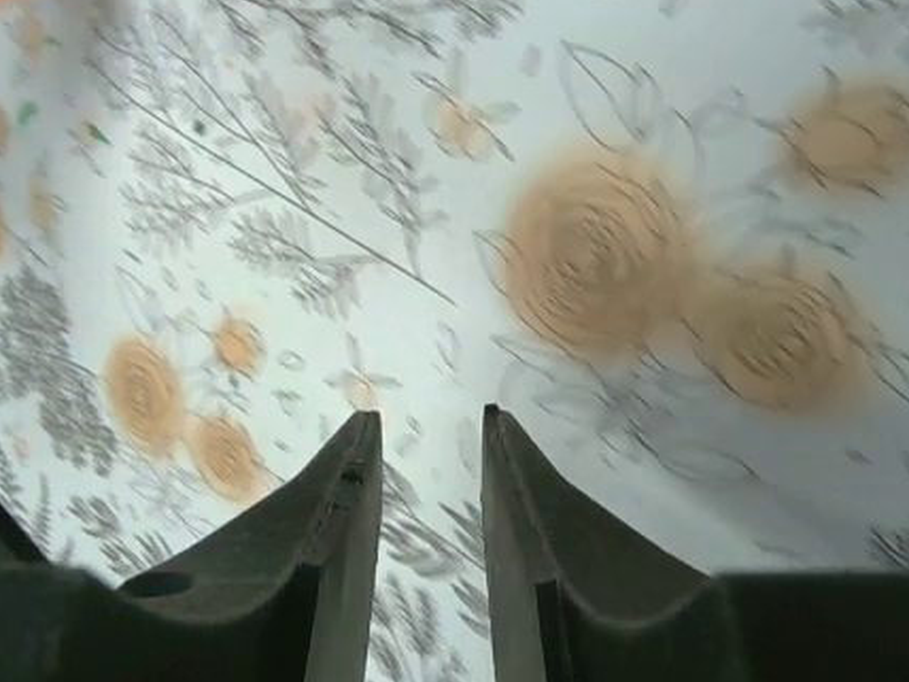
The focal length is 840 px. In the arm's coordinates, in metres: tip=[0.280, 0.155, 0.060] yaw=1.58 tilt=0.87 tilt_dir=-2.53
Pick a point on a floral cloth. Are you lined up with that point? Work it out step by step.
Floral cloth: at (591, 122)
Going straight down, the gripper lands at: (555, 373)
Error right in the image ≈ 0.008 m
Error up in the image ≈ 0.055 m
Image right, in the arm's axes = (cos(yaw), sin(yaw)) = (cos(1.58), sin(1.58)) = (-0.009, 1.000)
Image up, in the arm's axes = (-sin(yaw), cos(yaw)) = (-1.000, -0.009)
Move = error right * image right + error up * image up = 0.008 * (-0.009, 1.000) + 0.055 * (-1.000, -0.009) = (-0.055, 0.008) m
New position = tip + move = (0.280, 0.155) + (-0.055, 0.008) = (0.225, 0.163) m
Distance to move = sqrt((-0.055)^2 + 0.008^2) = 0.056 m
Lined up (within 0.02 m)? 0.056 >= 0.02, so no
